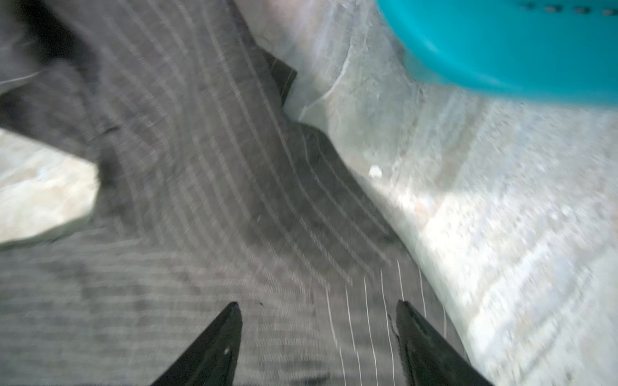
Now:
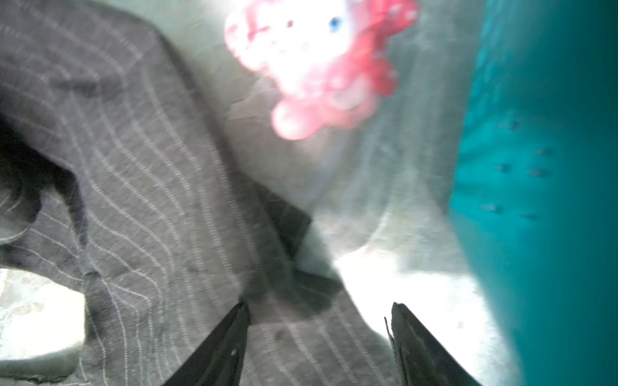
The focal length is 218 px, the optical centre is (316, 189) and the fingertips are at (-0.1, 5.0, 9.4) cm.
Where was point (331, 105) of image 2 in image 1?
out of view
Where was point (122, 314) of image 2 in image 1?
[131, 172]
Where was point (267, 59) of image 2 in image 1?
out of view
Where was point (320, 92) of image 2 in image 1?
out of view
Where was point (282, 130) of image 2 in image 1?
out of view
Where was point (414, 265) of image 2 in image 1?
[368, 105]
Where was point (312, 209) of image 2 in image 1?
[286, 61]
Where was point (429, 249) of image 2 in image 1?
[379, 91]
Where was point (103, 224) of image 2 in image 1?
[114, 61]
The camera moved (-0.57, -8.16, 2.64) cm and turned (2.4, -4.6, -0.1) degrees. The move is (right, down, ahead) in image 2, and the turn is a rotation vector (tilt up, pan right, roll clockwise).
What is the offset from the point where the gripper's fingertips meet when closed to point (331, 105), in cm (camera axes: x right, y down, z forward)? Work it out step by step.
Match in image 1: out of view, so can't triangulate
Depth ≈ 8.2 cm
Right of the camera ≈ 0.5 cm
Down from the camera ≈ -3.0 cm
From the fingertips = (right, down, depth) - fingertips = (0.5, -3.0, 8.2) - (-0.1, 5.0, 9.4) = (0.6, -8.0, -1.2) cm
Between the fingers? no
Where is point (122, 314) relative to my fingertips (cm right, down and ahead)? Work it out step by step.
Match in image 1: (131, 172)
Lens distortion: small
Corrected for the turn = (131, 172) rotated by (-2.4, 4.6, 0.1) degrees = (160, 182)
Disparity in y = 182 - 314 = -132 px
Pixels from centre = 182 - 189 = -7 px
Depth = (focal length * move down - pixels from centre * move ahead) / disparity = (218 * (-8.16) - (-7) * 2.64) / (-132) = (-1778.88 - (-18.48)) / (-132) = -1760.4 / (-132) = 13.3 cm
Right of the camera ≈ -11.9 cm
Down from the camera ≈ 7.2 cm
From the fingertips = (right, down, depth) - fingertips = (-11.9, 7.2, 13.3) - (-0.1, 5.0, 9.4) = (-11.8, 2.2, 3.9) cm
Between the fingers? no
